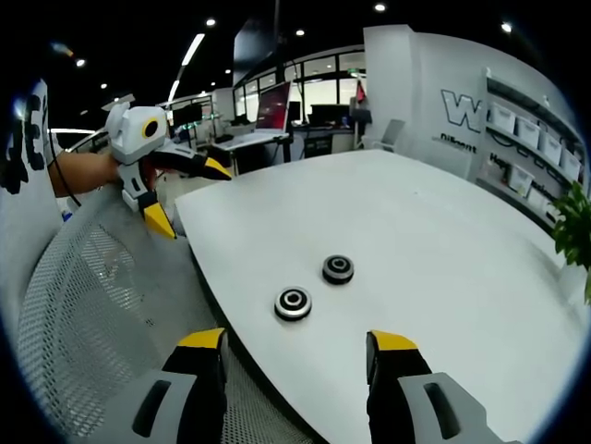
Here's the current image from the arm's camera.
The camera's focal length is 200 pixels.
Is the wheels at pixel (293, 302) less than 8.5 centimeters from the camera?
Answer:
No
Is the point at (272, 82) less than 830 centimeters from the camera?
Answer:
Yes
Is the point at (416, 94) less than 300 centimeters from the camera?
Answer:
Yes
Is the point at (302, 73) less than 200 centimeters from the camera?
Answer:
No
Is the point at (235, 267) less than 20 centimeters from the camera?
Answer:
No
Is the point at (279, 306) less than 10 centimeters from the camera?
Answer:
No
